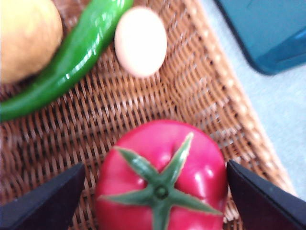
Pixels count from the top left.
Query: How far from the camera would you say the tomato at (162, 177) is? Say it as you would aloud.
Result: eleven centimetres
